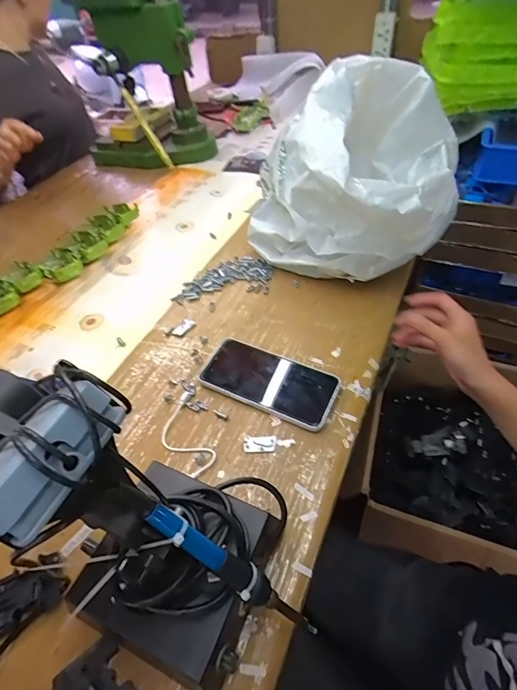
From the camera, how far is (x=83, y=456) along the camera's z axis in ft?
0.63

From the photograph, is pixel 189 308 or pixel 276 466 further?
pixel 189 308

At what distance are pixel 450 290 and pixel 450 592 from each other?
0.70m

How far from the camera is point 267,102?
3.605 ft

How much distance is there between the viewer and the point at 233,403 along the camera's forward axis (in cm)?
45.4

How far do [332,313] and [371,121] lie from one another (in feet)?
1.08

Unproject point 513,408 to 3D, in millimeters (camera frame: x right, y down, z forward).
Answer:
(272, 68, 396)

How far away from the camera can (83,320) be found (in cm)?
56.9

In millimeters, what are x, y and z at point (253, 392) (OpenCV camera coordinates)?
(-6, 58, 449)

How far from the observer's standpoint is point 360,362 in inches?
19.22

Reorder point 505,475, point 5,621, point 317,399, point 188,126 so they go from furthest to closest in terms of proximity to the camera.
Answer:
point 188,126 → point 505,475 → point 317,399 → point 5,621

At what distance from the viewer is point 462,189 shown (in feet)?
2.79

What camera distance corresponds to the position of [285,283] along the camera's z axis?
589mm

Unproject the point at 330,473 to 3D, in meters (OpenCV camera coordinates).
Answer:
(0.075, 0.135, 0.391)

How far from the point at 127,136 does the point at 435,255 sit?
0.78 metres

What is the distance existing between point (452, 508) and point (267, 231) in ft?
2.27

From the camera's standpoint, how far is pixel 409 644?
0.44m

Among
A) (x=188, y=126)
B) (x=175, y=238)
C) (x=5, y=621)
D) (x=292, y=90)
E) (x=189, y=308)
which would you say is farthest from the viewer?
(x=292, y=90)

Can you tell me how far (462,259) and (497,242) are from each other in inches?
2.97

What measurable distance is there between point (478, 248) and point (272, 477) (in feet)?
2.41

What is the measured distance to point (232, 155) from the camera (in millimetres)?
938

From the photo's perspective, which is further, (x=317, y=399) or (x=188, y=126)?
(x=188, y=126)

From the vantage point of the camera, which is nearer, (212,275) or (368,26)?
(212,275)
